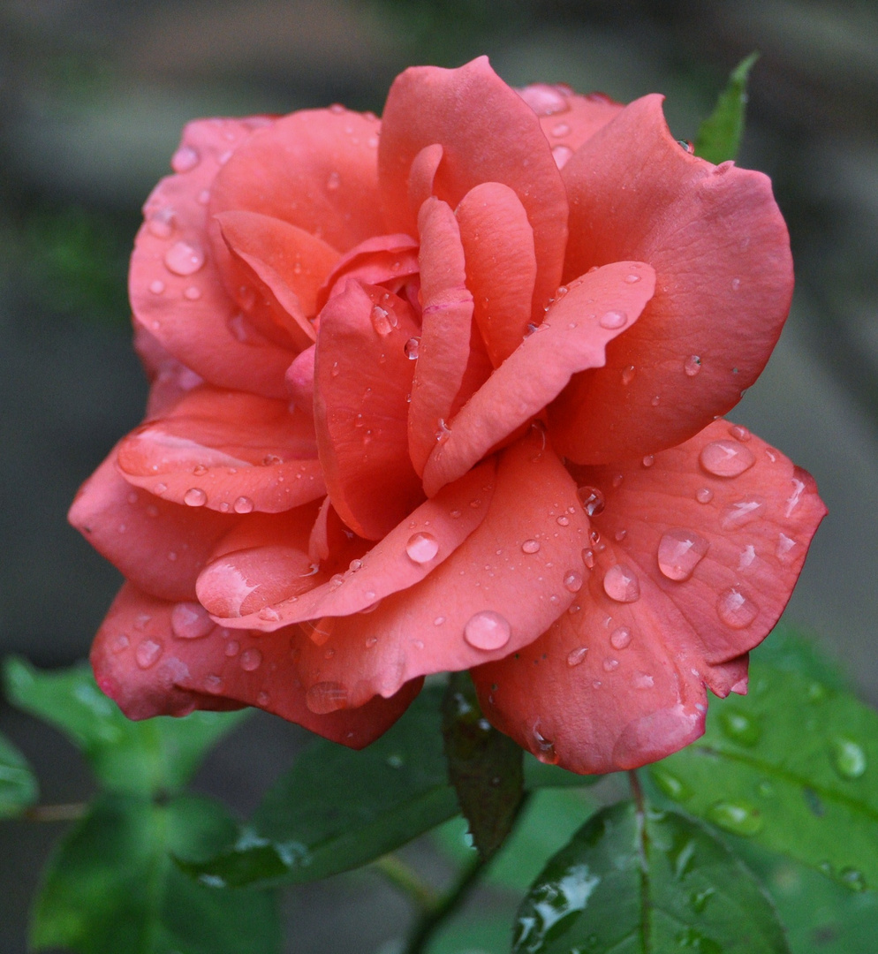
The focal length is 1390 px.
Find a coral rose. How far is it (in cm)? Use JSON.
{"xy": [449, 425], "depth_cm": 16.0}
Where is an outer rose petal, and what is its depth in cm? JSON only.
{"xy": [692, 287], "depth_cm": 15.7}
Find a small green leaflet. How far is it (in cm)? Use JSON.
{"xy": [480, 767], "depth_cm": 17.7}
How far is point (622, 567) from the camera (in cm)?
16.2
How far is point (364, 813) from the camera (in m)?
0.207
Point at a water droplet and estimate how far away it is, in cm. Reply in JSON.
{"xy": [726, 458], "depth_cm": 16.5}
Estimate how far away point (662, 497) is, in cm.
16.6
